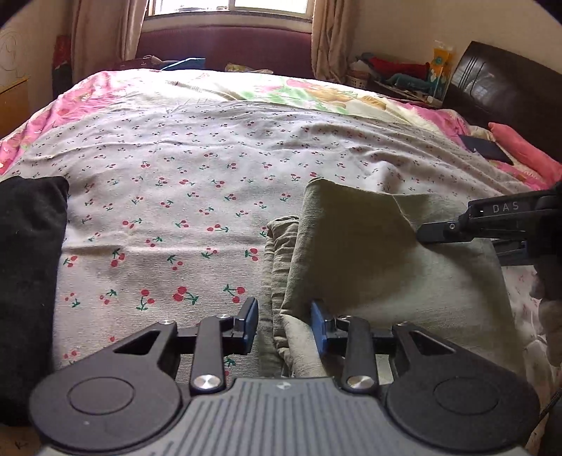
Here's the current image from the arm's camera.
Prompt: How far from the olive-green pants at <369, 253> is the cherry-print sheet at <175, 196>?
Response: 7.6 inches

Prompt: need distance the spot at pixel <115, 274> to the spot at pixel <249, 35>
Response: 83.6 inches

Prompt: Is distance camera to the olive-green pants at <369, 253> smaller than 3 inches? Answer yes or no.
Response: No

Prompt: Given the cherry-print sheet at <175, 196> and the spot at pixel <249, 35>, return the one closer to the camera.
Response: The cherry-print sheet at <175, 196>

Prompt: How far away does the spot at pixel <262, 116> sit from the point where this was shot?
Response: 17.6 inches

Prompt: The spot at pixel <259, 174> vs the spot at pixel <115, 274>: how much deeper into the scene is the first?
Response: 5.7 inches

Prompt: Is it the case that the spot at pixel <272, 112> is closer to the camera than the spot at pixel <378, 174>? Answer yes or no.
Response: No

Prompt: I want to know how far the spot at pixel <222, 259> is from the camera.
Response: 7.9 inches

